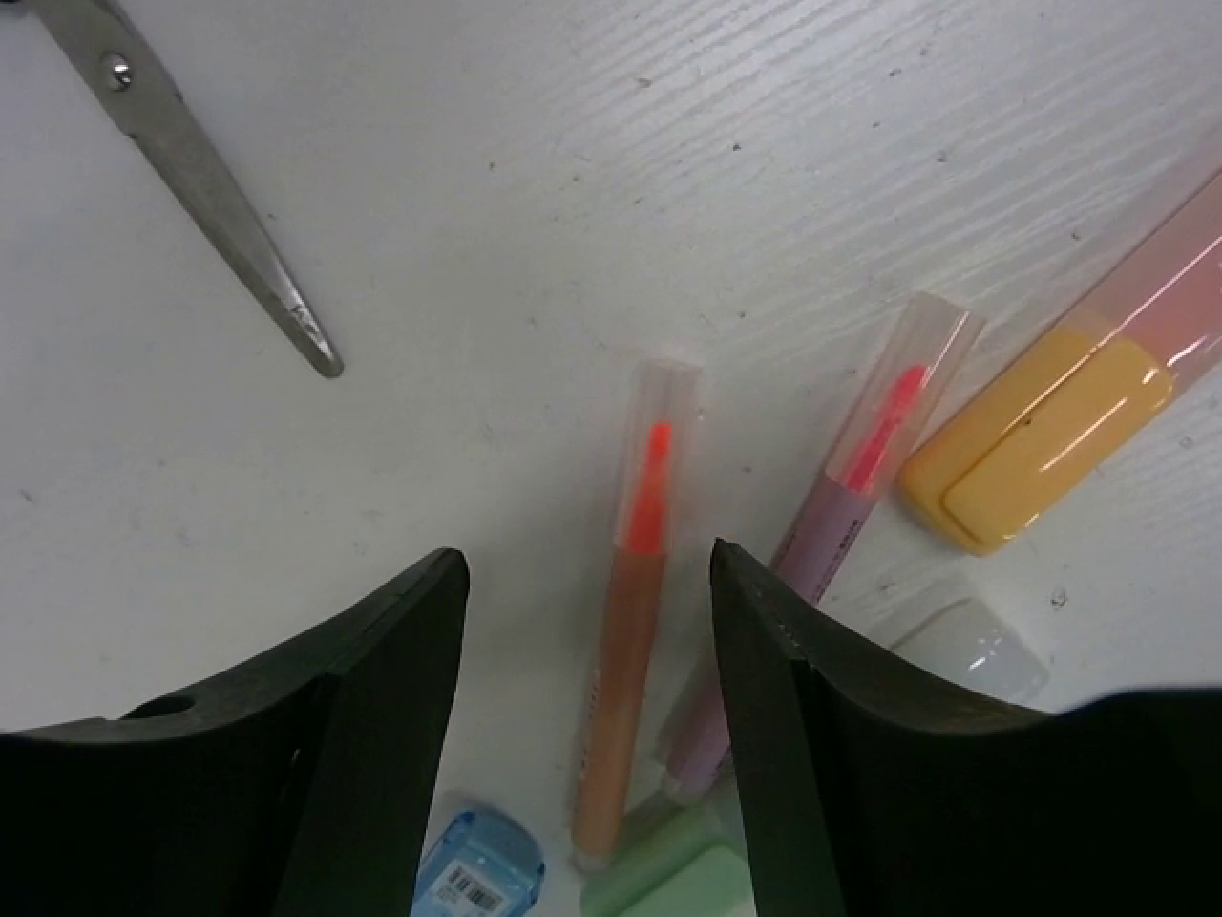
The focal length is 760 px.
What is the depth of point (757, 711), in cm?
10.6
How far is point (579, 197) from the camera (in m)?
0.146
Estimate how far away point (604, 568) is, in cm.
16.4
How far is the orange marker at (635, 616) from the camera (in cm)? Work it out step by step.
Actual size ≈ 1.1 cm
Endpoints: (604, 611), (655, 620)
Size in the image = √((655 − 604)² + (620 − 611)²) = 52 px
Depth = focal length × actual size ÷ size in the image = 760 × 1.1 ÷ 52 = 16.1 cm
